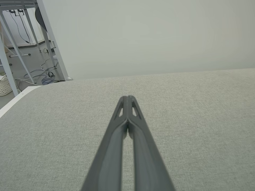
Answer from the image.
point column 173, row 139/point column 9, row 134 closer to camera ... point column 173, row 139
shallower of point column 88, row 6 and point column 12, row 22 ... point column 88, row 6
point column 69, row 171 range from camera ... 216mm
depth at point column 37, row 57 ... 2112mm
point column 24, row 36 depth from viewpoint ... 2243mm
